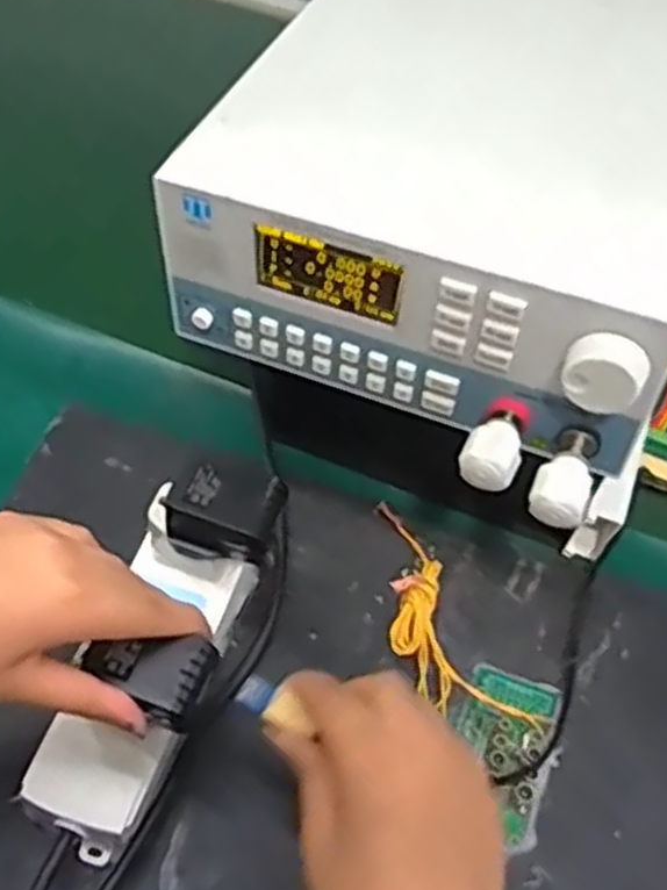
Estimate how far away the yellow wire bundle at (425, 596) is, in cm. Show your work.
Opposite edges: (382, 501), (542, 730)
Physical span ≈ 14.1 cm
Span in pixels = √((542 − 382)² + (730 − 501)²) = 279 px
Focal length ≈ 930 px
Depth = focal length × physical span ÷ span in pixels = 930 × 14.1 ÷ 279 = 47.0 cm
